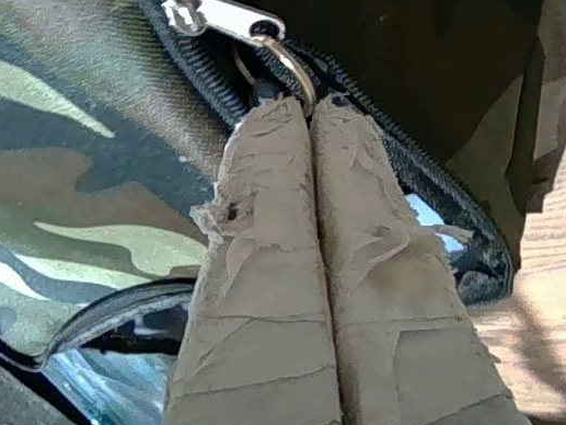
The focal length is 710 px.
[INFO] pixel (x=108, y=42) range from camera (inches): 7
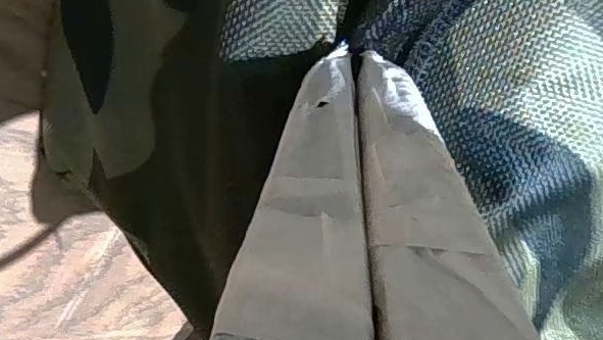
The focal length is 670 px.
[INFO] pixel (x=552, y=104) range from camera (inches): 6
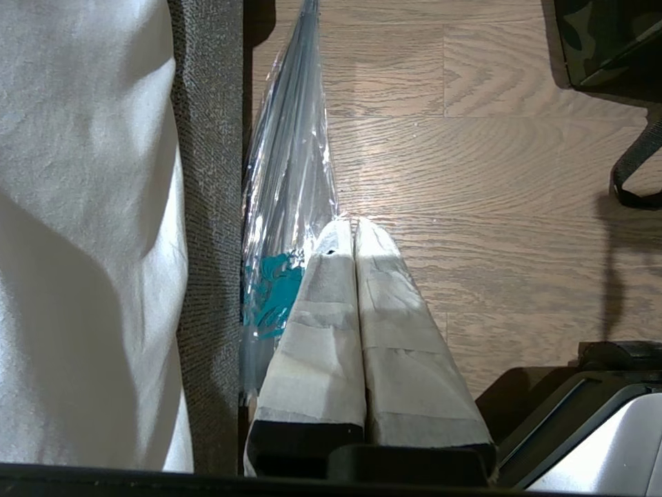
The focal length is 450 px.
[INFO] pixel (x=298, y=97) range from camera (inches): 23
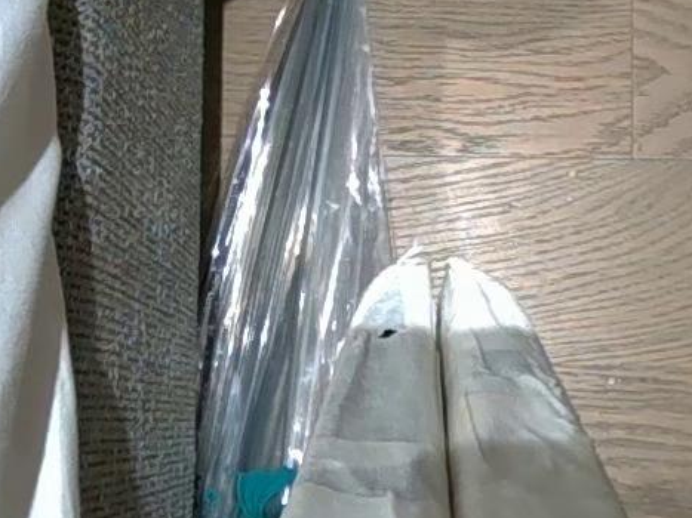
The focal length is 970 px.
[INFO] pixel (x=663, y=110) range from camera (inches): 24
